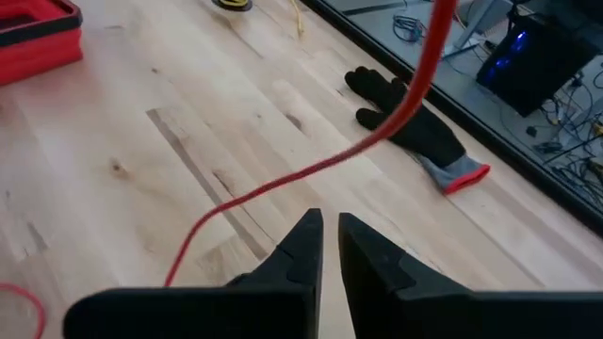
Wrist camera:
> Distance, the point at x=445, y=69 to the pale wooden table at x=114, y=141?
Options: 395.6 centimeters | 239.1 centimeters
239.1 centimeters
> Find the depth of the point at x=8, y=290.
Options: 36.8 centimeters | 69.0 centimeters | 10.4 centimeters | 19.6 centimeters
19.6 centimeters
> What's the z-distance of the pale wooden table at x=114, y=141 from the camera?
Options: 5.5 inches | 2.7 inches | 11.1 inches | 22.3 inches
11.1 inches
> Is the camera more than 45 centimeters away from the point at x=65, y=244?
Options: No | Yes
No
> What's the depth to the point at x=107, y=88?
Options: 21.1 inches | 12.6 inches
12.6 inches
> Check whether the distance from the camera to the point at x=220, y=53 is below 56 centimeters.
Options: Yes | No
Yes
